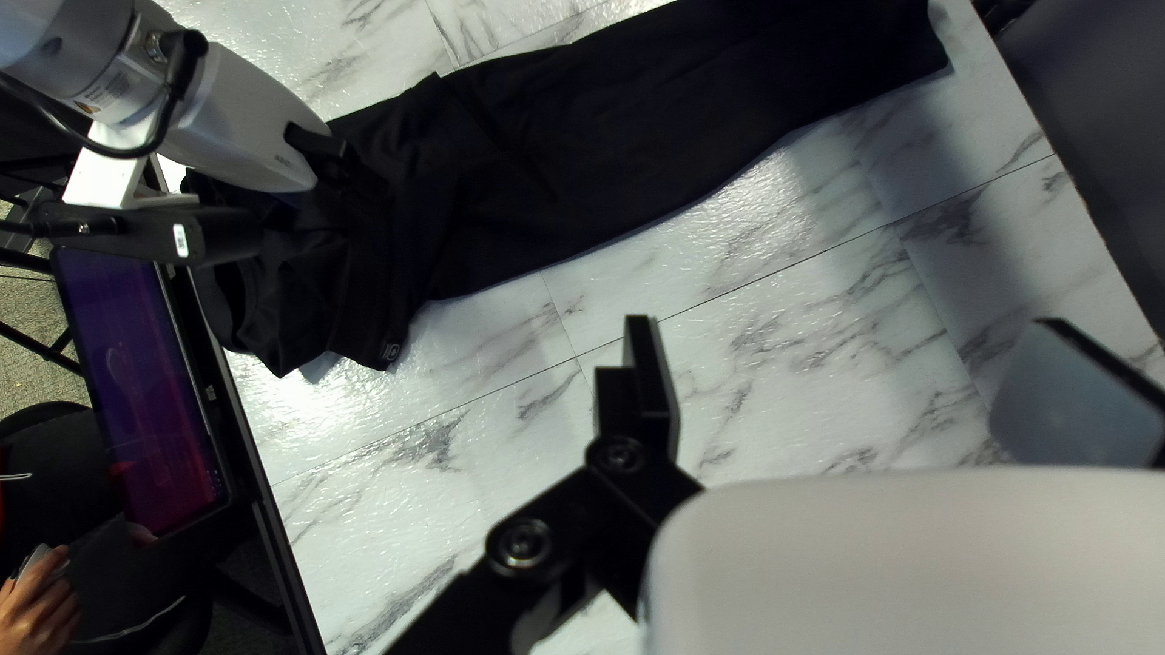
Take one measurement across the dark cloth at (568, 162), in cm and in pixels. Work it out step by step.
Real size ≈ 19.8 cm
Opposite edges: (523, 54), (603, 243)
Size in the image = √((603 − 523)² + (243 − 54)²) = 205 px
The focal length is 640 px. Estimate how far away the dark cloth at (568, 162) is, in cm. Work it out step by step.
Distance from the camera = focal length × real size ÷ size in the image = 640 × 19.8 ÷ 205 = 61.8 cm
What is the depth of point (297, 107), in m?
0.43
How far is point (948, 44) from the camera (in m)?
0.58
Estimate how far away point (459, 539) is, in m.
0.57
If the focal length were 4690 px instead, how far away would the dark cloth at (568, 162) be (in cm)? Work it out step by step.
Distance from the camera = focal length × real size ÷ size in the image = 4690 × 19.8 ÷ 205 = 453.0 cm
